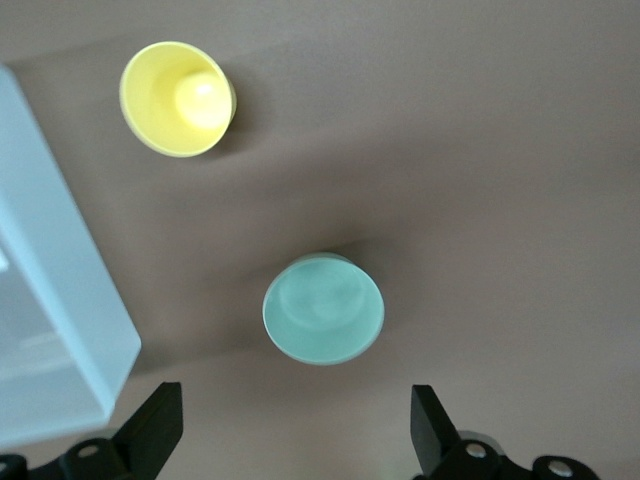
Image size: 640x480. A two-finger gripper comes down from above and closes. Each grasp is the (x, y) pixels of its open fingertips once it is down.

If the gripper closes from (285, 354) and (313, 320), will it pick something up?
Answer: Yes

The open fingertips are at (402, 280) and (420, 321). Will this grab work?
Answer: No

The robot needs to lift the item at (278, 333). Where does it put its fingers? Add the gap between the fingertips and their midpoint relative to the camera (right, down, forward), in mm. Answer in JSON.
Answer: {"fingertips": [[265, 337], [304, 318]], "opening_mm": 49, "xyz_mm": [-42, 92, 427]}

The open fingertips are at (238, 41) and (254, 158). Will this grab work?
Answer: No

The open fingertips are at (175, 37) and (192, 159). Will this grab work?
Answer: Yes

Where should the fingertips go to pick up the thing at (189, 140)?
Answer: [[175, 37], [195, 159]]

